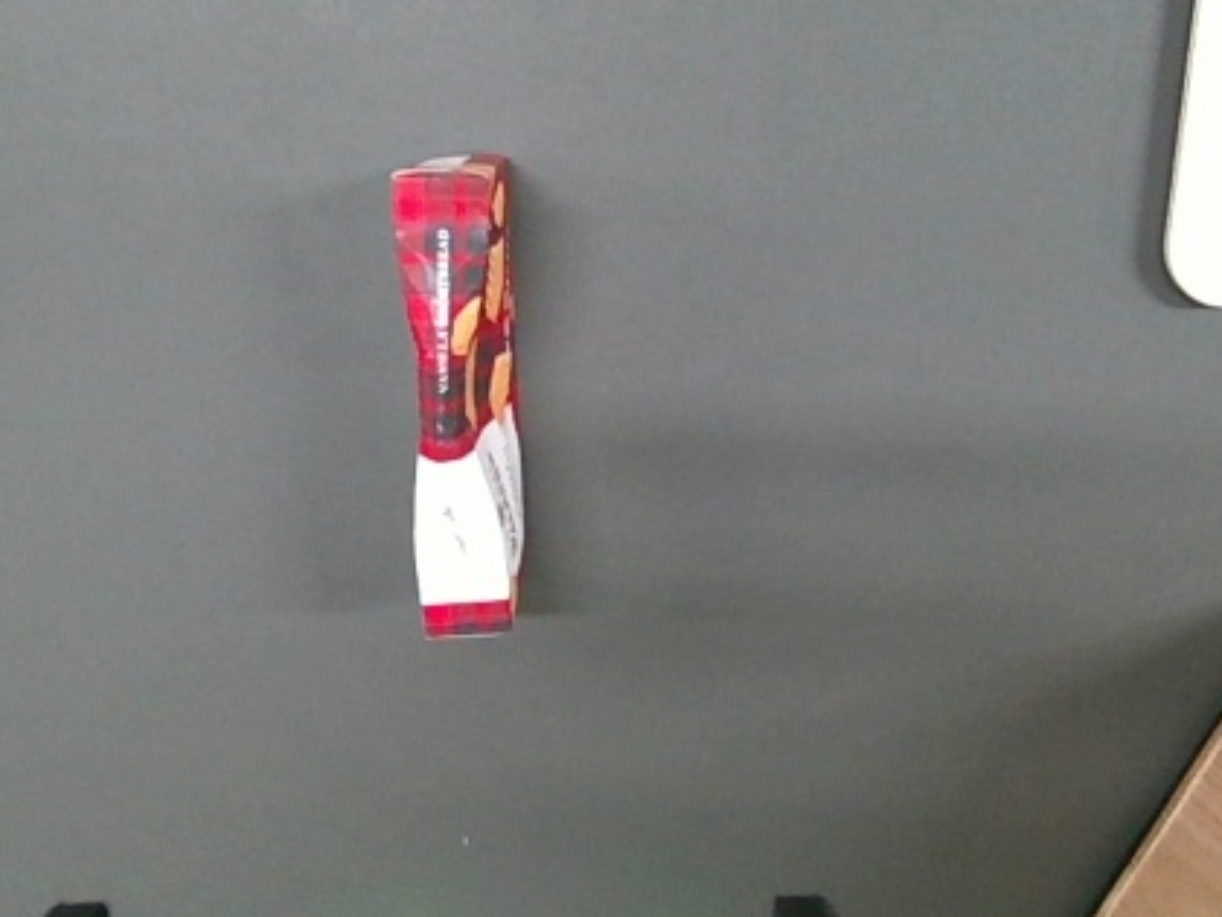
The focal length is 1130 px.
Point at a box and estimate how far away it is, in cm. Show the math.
Position in the image: (455, 196)
Edge pixels: (449, 159), (470, 633)
Size in pixels = √((470 - 449)² + (633 - 159)²) = 474 px
True size ≈ 20.6 cm
Distance from the camera = focal length · true size / size in pixels = 1130 · 20.6 / 474 = 49.1 cm
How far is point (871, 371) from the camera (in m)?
0.58
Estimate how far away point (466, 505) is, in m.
0.50
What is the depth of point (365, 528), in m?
0.62
